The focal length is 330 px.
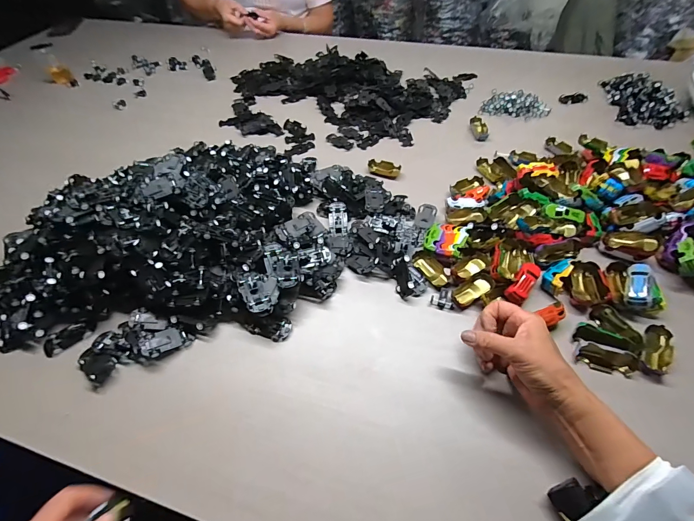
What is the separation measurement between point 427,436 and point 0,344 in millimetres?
579

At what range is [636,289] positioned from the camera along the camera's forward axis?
43.6 cm

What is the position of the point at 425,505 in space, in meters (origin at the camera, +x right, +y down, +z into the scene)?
(0.081, 0.251, 0.342)

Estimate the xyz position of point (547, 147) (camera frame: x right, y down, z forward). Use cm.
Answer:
(41.0, -23.1, 68.3)

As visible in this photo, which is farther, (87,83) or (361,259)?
(87,83)

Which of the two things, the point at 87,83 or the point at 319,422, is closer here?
the point at 319,422

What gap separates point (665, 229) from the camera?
50.2cm

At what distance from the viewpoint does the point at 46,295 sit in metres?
0.460

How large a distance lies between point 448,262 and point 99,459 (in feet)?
1.644

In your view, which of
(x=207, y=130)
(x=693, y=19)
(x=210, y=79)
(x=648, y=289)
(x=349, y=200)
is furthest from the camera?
(x=693, y=19)

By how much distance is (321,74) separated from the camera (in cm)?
85.7

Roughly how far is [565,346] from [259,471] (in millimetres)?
401

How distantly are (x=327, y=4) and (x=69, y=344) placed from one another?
1335 mm

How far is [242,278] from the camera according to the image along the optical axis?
0.450 metres

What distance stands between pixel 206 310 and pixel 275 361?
0.404 ft

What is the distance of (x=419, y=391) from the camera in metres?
0.409

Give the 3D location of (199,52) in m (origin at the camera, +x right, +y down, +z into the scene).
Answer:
(-0.457, -0.645, 1.037)

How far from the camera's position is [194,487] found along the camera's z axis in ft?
1.142

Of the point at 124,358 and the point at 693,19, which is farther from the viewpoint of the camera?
the point at 693,19

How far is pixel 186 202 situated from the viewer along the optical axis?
1.632 ft

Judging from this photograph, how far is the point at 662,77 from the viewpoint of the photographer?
0.764 m

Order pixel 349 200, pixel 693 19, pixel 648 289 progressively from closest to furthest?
pixel 648 289, pixel 349 200, pixel 693 19

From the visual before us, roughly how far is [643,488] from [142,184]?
2.153 feet
